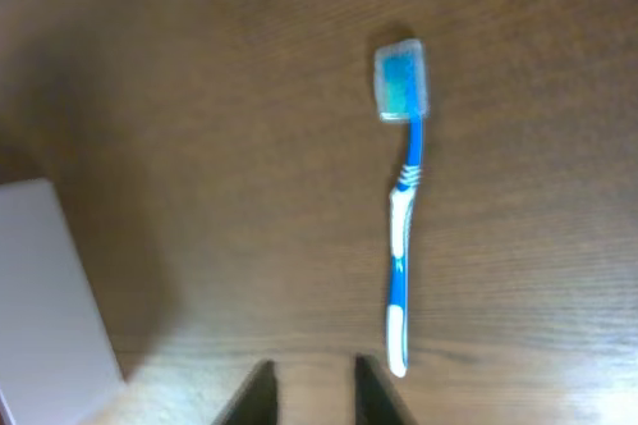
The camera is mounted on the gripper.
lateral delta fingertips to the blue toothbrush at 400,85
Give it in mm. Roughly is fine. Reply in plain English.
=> It comes to 48 mm right.
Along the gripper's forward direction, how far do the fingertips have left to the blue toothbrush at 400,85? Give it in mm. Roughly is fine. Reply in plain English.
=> Estimated 153 mm.
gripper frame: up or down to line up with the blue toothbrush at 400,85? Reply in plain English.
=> Move up.
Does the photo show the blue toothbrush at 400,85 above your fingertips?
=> Yes.
